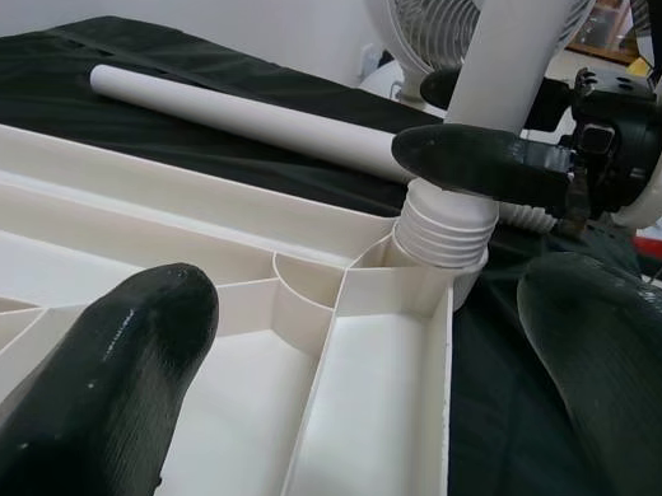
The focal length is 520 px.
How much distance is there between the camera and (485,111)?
23.0cm

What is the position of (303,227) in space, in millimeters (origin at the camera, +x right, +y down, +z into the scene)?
(-15, -12, 283)

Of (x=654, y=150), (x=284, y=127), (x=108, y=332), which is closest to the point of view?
(x=108, y=332)

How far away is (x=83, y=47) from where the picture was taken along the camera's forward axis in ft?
1.691

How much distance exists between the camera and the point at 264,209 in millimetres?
281

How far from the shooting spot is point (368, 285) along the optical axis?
253 mm

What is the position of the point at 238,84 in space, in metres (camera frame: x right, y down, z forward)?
(-0.091, -0.163, 0.505)

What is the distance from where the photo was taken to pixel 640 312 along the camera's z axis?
71 millimetres

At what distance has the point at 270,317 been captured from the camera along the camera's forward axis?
0.788ft

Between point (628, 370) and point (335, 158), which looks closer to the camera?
point (628, 370)

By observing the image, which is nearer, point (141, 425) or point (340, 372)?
point (141, 425)

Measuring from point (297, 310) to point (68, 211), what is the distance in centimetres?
13.1

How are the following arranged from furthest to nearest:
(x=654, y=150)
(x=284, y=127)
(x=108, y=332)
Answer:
(x=284, y=127) > (x=654, y=150) > (x=108, y=332)

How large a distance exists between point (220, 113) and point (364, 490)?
30.5 cm

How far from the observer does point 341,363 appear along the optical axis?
0.226m

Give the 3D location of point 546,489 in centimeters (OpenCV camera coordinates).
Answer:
(8.5, 9.5, 20.1)

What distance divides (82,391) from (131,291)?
0.022m

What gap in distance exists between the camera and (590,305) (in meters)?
0.079

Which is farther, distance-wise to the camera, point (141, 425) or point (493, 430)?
point (493, 430)

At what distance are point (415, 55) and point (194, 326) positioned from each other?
59.5cm

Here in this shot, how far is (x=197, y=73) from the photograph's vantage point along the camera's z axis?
1.675ft

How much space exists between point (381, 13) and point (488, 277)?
40.5cm

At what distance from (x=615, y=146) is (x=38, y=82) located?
0.445 metres
